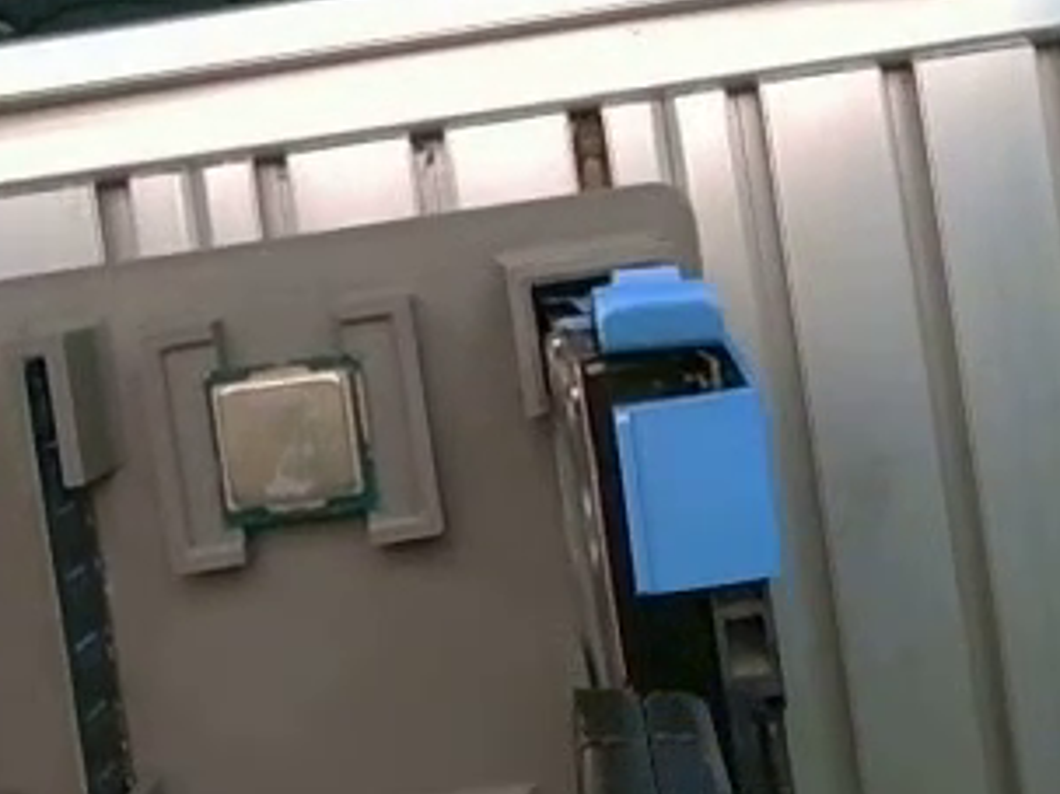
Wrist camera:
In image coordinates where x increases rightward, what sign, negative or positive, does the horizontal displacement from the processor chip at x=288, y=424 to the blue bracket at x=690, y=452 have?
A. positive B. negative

A. positive

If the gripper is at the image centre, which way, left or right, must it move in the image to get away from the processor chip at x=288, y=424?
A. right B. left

A. right

